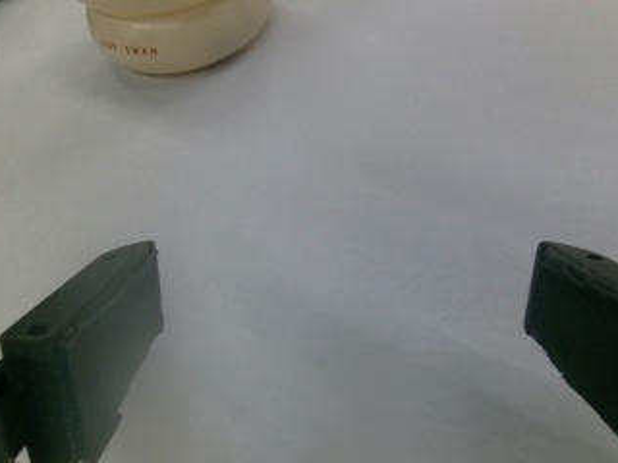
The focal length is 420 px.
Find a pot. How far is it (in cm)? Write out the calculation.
Location: (176, 37)
Opposite edges: (93, 37), (253, 37)
Apparent size = 253 - 93 = 160 px
True size: about 8.1 cm
Depth = focal length * true size / apparent size = 420 * 8.1 / 160 = 21.3 cm
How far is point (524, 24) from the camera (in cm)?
21.0
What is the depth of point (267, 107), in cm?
20.0
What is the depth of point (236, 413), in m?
0.123
